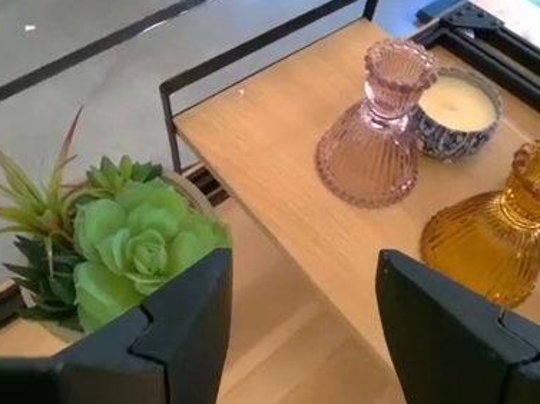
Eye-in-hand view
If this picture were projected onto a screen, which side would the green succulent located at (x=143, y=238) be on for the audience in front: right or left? left
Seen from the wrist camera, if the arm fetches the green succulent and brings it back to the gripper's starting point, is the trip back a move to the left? no
